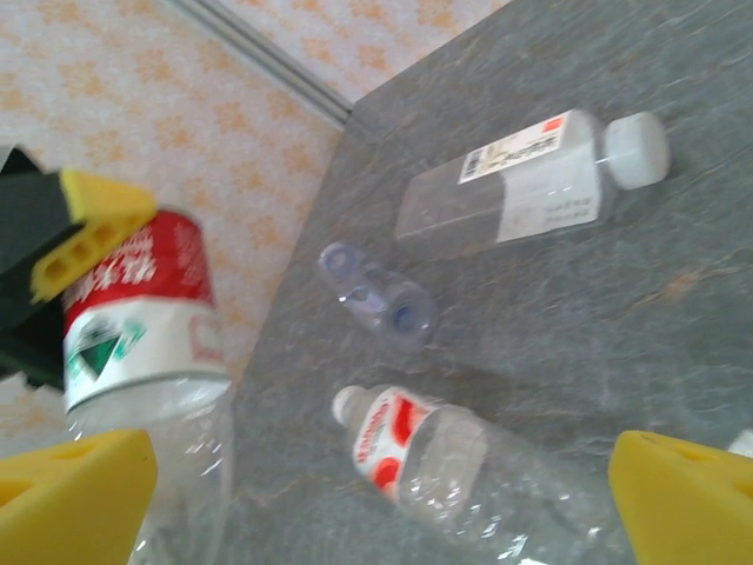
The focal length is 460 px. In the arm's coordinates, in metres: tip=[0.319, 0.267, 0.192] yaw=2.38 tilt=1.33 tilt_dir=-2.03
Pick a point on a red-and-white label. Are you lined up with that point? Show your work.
Red-and-white label: pixel (395, 414)
Where the gripper would land, going straight down: (728, 564)
Offset right in the picture ≈ -0.119 m
Offset up in the picture ≈ 0.084 m
Picture right, in the arm's axes = (cos(yaw), sin(yaw)) = (cos(2.38), sin(2.38)) = (-0.724, 0.690)
Picture up, in the arm's axes = (-sin(yaw), cos(yaw)) = (-0.690, -0.724)
Move = offset right × picture right + offset up × picture up = -0.119 × (-0.724, 0.690) + 0.084 × (-0.690, -0.724) = (0.028, -0.143) m
Goal = tip + move = (0.319, 0.267) + (0.028, -0.143) = (0.347, 0.124) m
Length of the move = √(0.028² + (-0.143)²) = 0.146 m
Lined up (within 0.02 m)? 0.146 ≥ 0.02, so no
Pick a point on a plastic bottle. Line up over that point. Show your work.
Plastic bottle: pixel (474, 482)
Where the gripper would land, going straight down: (728, 564)
Offset right in the picture ≈ -0.077 m
Offset up in the picture ≈ 0.039 m
Picture right, in the arm's axes = (cos(yaw), sin(yaw)) = (cos(2.38), sin(2.38)) = (-0.724, 0.690)
Picture up, in the arm's axes = (-sin(yaw), cos(yaw)) = (-0.690, -0.724)
Move = offset right × picture right + offset up × picture up = -0.077 × (-0.724, 0.690) + 0.039 × (-0.690, -0.724) = (0.029, -0.081) m
Goal = tip + move = (0.319, 0.267) + (0.029, -0.081) = (0.348, 0.186) m
Length of the move = √(0.029² + (-0.081)²) = 0.086 m
Lined up already (within 0.02 m)? 0.086 ≥ 0.02, so no
